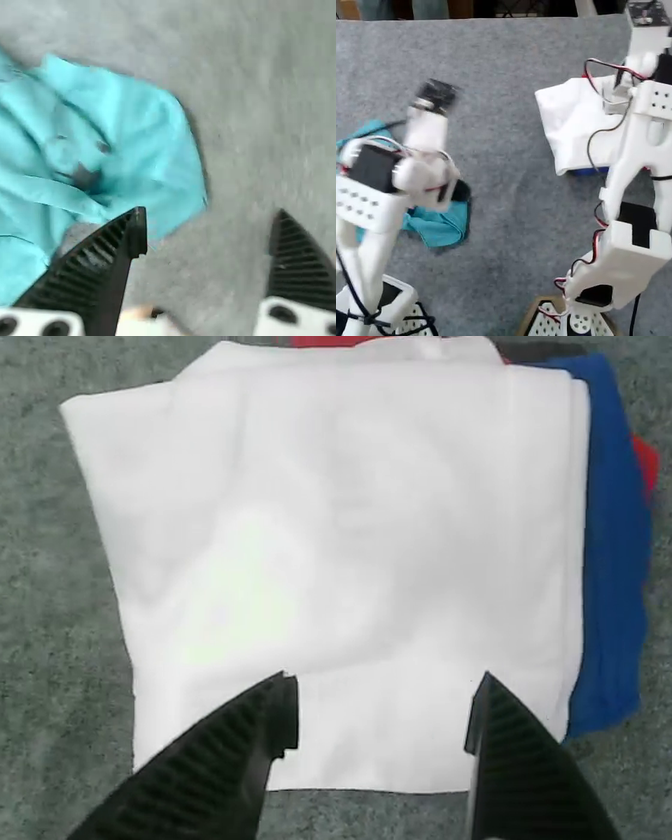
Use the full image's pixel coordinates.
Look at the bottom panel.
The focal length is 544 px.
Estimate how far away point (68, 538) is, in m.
0.25
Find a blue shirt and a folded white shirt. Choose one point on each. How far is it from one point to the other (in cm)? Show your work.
Blue shirt: at (613, 575), depth ≈ 19.0 cm
Folded white shirt: at (347, 516), depth ≈ 18.7 cm
Offset across the image ≈ 9.5 cm
Depth offset = 19.0 - 18.7 = 0.3 cm
Distance = sqrt(offset across the image^2 + depth offset^2) = sqrt(9.5^2 + 0.3^2) = 9.5 cm
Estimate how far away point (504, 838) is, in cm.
8.2
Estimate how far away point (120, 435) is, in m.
0.19
